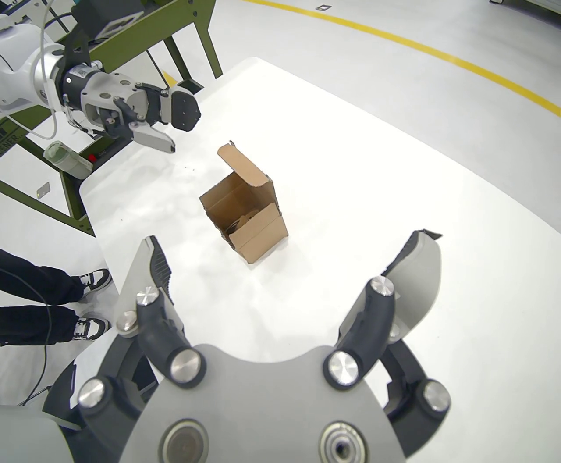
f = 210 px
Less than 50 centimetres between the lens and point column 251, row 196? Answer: yes
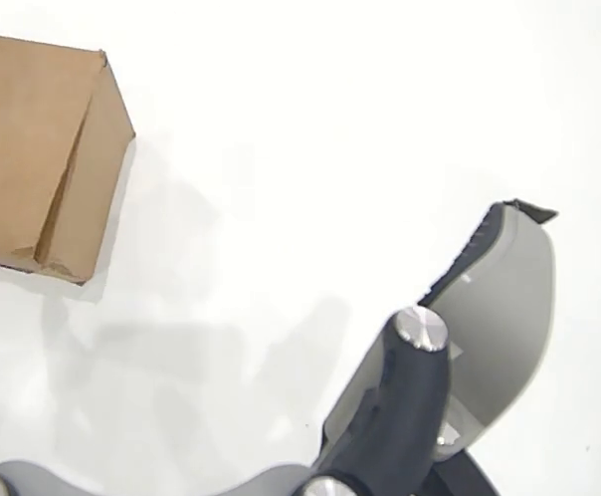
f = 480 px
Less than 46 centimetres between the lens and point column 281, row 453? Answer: yes
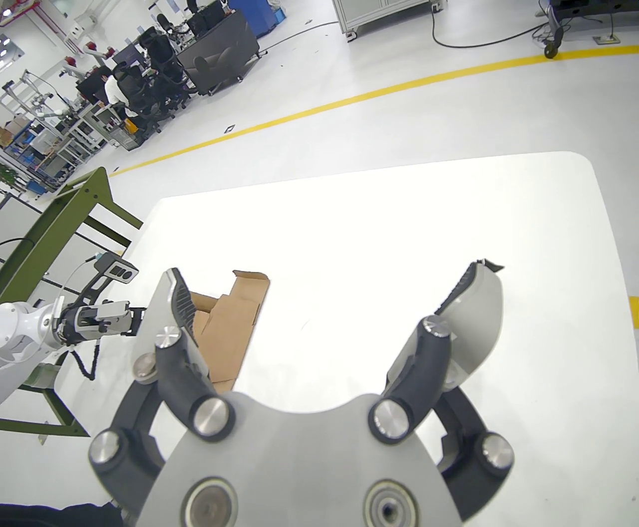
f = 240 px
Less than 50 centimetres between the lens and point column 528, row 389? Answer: yes
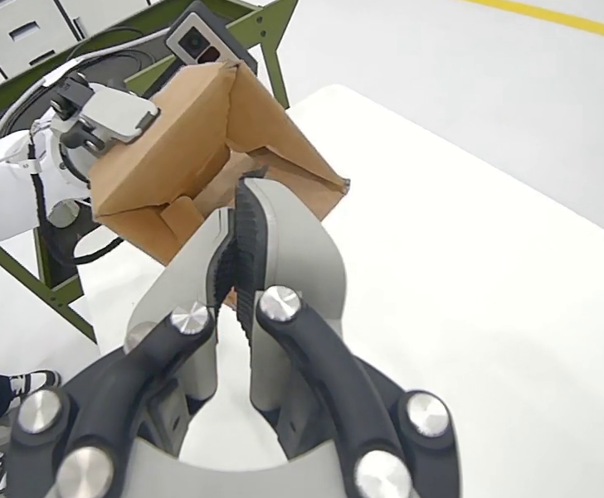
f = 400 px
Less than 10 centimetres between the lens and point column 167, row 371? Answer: yes
